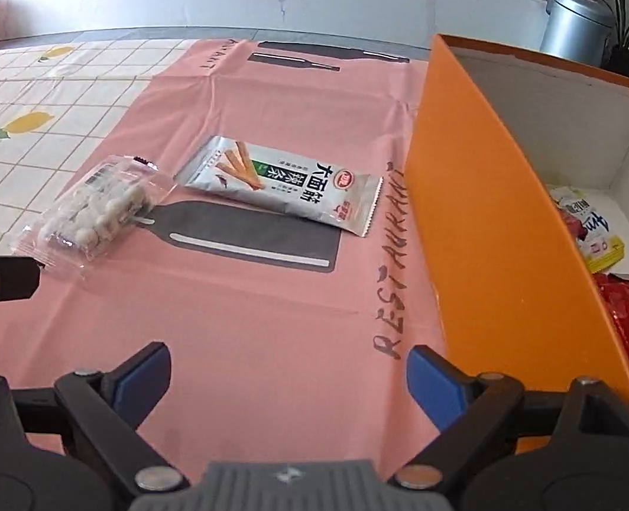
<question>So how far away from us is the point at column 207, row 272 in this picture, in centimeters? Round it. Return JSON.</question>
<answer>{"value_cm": 25}</answer>
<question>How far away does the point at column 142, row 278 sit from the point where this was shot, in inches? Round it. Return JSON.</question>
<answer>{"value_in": 10}</answer>
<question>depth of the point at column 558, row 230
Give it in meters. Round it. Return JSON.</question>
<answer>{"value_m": 0.13}</answer>
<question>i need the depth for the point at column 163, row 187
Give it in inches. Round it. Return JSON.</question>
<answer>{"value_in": 12}</answer>
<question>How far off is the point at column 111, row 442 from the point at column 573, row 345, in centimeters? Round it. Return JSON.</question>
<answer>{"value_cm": 13}</answer>
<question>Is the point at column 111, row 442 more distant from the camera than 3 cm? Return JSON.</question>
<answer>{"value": true}</answer>
